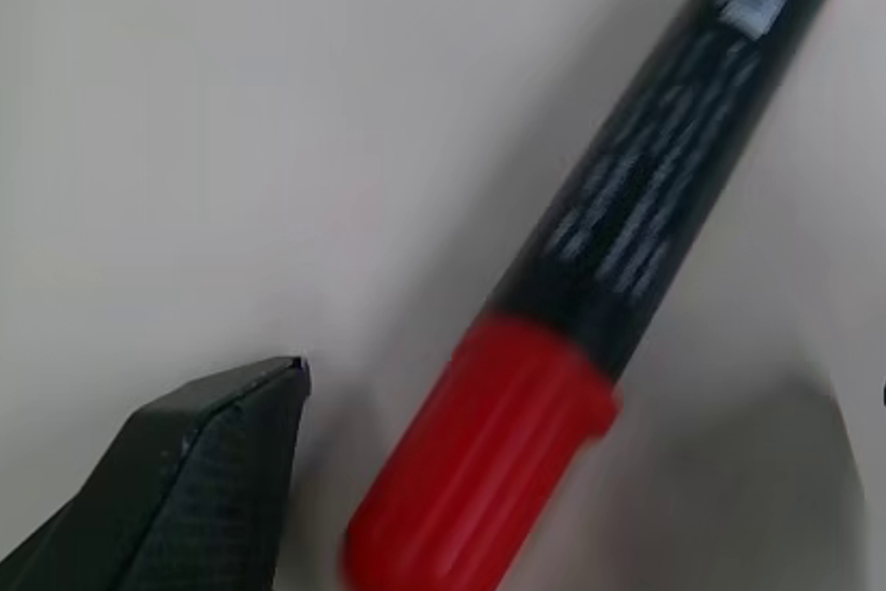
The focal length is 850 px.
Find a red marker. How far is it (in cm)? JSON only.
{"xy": [523, 396], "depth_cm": 9.0}
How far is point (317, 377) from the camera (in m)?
0.10
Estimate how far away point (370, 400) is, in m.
0.10
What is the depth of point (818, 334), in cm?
11.3
